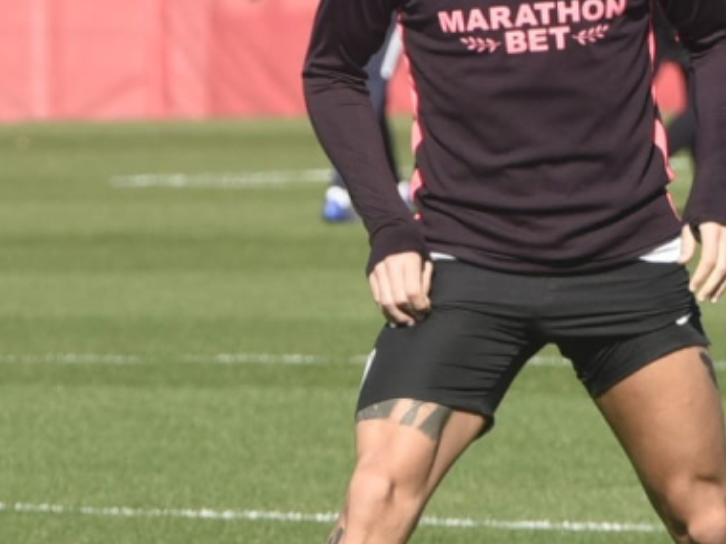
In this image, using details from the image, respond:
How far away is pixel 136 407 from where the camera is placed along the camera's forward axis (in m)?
26.4

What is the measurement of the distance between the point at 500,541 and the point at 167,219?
21.9m

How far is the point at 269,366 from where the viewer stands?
1128 inches

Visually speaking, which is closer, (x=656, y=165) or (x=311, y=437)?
(x=656, y=165)

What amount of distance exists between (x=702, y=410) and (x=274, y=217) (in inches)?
1174

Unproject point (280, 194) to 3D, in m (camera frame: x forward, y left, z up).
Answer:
(45.80, 0.53, 0.50)

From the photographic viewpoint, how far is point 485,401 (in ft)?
41.7

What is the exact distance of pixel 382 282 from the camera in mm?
12464

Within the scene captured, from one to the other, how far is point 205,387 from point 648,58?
582 inches

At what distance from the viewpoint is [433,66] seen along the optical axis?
1262 centimetres

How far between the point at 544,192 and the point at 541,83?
0.20 meters

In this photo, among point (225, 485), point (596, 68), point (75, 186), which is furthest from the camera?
point (75, 186)

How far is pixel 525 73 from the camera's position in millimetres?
12494

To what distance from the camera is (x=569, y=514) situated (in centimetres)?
2131

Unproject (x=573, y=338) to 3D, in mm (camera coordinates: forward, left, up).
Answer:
(12614, -372, -117)

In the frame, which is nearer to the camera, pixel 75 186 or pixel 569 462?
pixel 569 462

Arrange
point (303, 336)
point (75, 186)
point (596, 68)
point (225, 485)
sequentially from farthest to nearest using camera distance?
point (75, 186) > point (303, 336) > point (225, 485) > point (596, 68)

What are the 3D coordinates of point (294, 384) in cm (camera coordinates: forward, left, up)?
(2753, 27, -43)

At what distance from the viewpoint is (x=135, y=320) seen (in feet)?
105

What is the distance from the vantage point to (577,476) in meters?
22.9

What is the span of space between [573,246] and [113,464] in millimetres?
11081

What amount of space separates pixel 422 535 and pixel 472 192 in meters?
7.96

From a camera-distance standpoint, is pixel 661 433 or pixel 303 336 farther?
pixel 303 336
